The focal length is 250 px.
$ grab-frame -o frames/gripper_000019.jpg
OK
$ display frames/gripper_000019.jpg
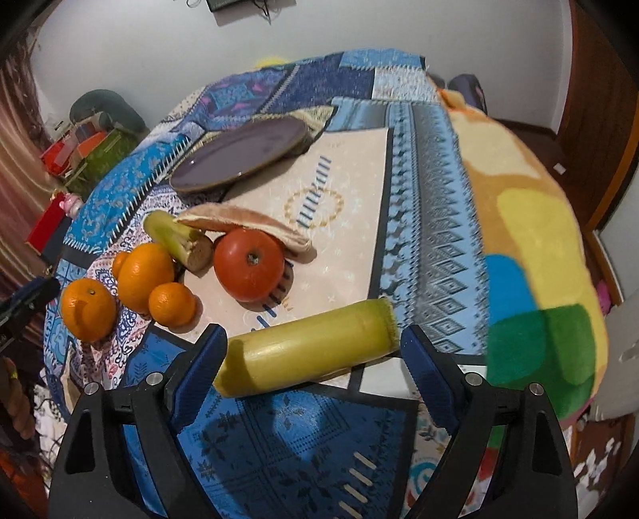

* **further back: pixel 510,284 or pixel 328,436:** pixel 510,284
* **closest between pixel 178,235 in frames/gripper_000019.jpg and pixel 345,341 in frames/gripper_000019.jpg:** pixel 345,341 in frames/gripper_000019.jpg
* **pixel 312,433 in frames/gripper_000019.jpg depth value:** 113 millimetres
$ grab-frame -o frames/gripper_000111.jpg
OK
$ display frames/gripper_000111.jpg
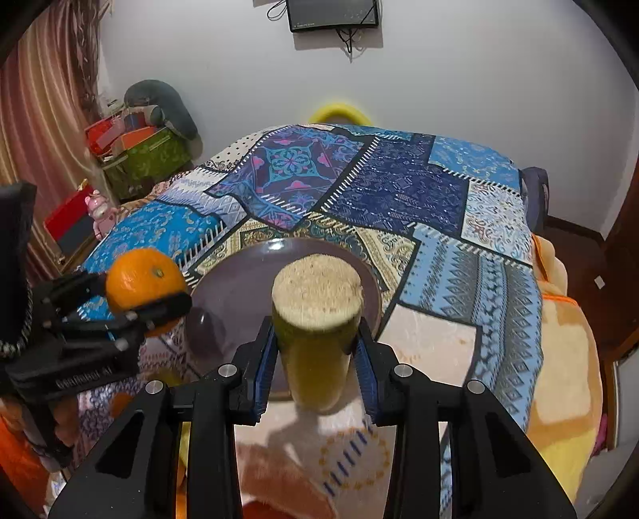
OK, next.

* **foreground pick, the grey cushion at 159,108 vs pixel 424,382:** pixel 424,382
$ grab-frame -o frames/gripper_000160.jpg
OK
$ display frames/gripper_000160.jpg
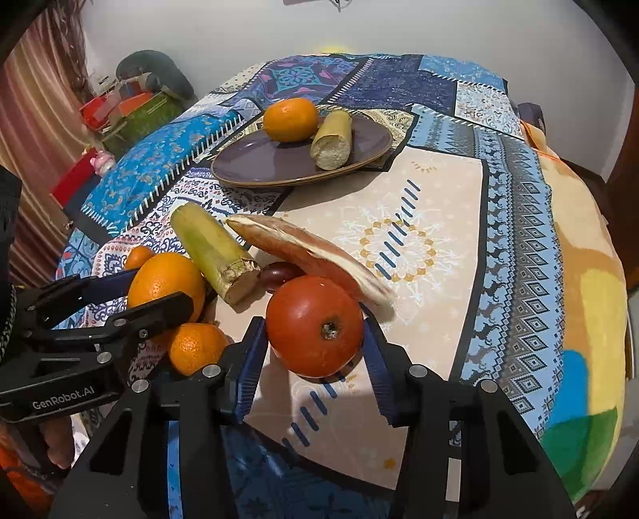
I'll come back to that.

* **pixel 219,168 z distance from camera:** 234 millimetres
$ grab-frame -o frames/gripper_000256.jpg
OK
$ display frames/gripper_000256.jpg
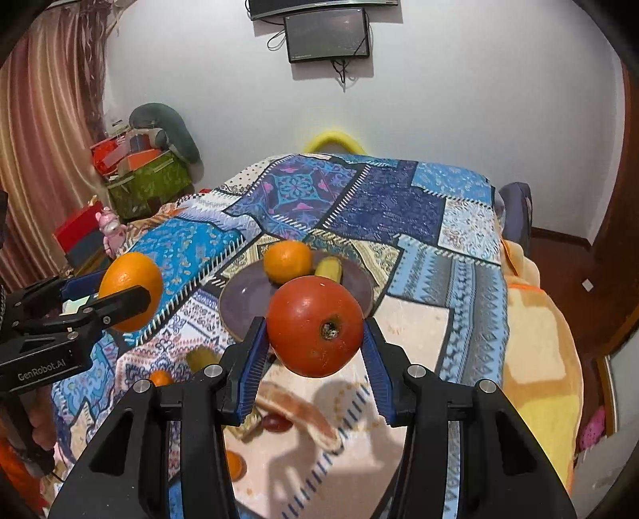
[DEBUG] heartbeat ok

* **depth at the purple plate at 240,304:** 310 millimetres
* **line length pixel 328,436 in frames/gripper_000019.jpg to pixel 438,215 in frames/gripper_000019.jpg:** 183 millimetres
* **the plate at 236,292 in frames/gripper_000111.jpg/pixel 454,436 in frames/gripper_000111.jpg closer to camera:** pixel 454,436 in frames/gripper_000111.jpg
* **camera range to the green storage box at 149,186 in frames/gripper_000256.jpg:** 1179 millimetres
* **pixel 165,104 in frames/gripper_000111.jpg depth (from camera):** 1025 millimetres
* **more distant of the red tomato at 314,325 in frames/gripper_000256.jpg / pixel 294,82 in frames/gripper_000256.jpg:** pixel 294,82 in frames/gripper_000256.jpg
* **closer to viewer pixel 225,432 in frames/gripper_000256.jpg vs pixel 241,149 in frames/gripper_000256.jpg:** pixel 225,432 in frames/gripper_000256.jpg
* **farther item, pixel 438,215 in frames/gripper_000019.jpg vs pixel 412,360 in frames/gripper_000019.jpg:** pixel 438,215 in frames/gripper_000019.jpg
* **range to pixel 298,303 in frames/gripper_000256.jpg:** 103 millimetres
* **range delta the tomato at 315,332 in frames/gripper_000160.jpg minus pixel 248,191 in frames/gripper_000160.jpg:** -134 millimetres
